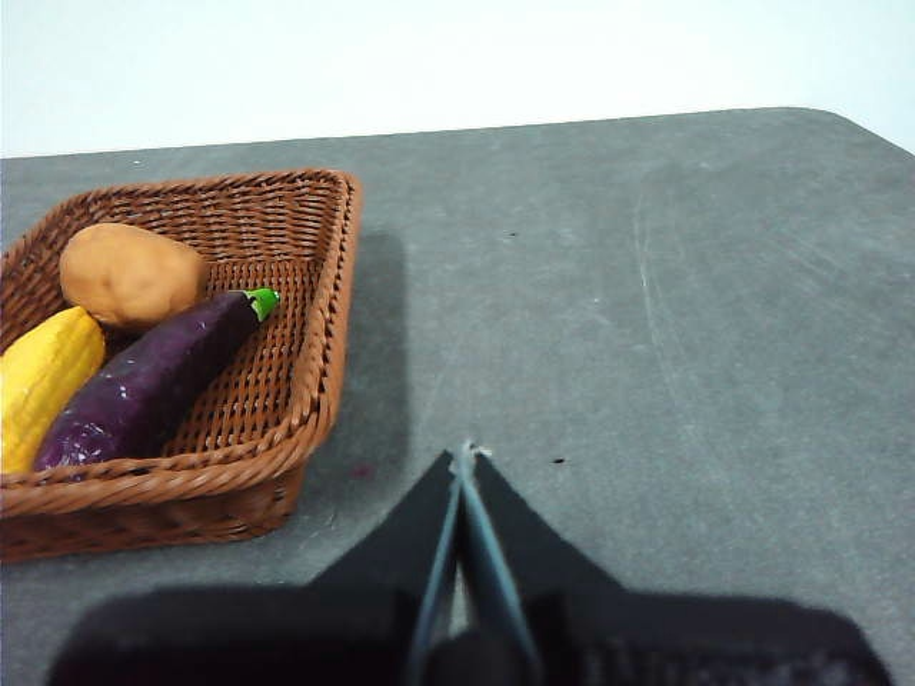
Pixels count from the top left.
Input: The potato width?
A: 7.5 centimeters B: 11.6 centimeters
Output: A
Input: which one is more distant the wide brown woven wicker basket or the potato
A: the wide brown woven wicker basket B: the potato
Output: A
